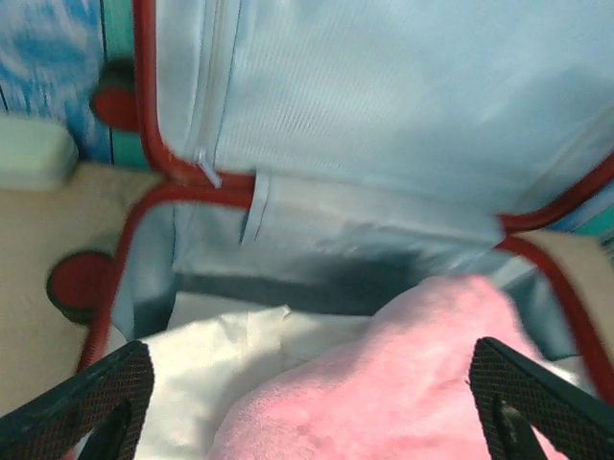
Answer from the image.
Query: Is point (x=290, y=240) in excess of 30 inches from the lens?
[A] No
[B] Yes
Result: A
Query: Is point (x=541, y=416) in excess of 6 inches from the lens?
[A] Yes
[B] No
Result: B
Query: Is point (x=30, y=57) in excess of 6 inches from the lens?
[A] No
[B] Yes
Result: B
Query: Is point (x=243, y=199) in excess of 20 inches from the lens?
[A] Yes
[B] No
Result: B
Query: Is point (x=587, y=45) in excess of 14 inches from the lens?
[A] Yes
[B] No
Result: B
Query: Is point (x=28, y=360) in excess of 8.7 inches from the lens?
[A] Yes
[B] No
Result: A
